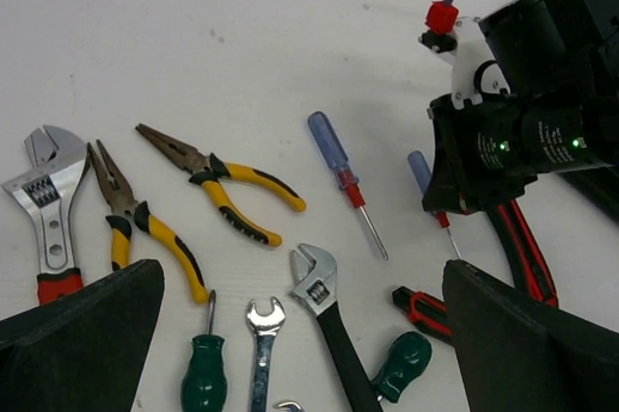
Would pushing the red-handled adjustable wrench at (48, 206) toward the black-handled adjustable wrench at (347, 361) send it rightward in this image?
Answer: yes
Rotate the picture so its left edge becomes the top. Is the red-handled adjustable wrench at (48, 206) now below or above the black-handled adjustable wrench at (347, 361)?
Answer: above
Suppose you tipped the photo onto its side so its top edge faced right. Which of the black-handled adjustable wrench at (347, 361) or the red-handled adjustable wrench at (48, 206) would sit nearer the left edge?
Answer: the black-handled adjustable wrench
